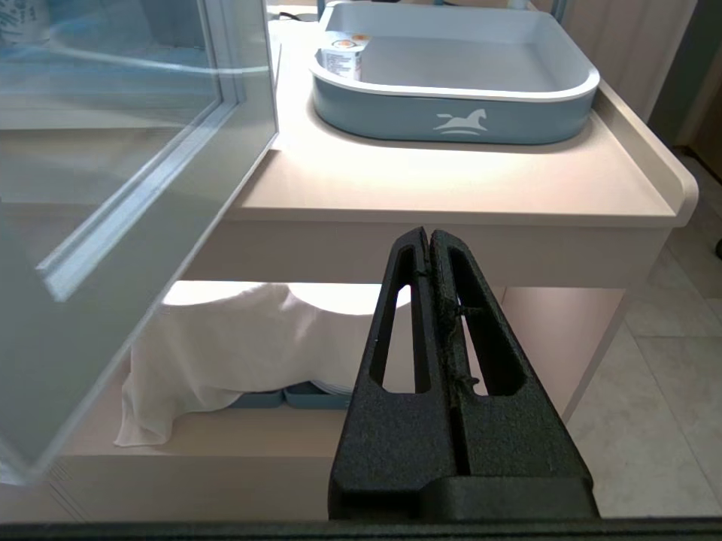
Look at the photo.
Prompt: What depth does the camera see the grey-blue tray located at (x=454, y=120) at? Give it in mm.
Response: roughly 515 millimetres

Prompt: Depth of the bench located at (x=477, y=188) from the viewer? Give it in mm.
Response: roughly 462 millimetres

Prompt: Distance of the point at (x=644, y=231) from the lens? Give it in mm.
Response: roughly 450 millimetres

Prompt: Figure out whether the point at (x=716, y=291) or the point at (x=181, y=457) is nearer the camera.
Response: the point at (x=181, y=457)

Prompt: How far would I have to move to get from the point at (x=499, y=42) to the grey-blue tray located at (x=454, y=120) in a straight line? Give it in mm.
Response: roughly 343 millimetres

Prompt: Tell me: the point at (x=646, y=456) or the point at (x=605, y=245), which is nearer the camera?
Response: the point at (x=605, y=245)

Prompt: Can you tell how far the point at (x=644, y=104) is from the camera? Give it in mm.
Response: roughly 1055 millimetres

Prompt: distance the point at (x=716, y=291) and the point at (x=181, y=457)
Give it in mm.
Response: roughly 1702 millimetres

